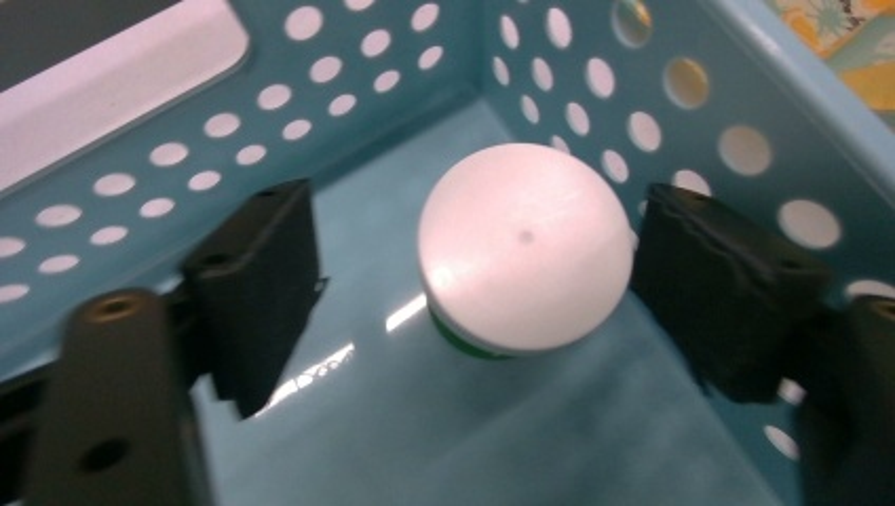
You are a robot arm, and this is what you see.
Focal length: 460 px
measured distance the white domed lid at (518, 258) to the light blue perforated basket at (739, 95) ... 4.4 cm
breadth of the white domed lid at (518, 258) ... 3.9 cm
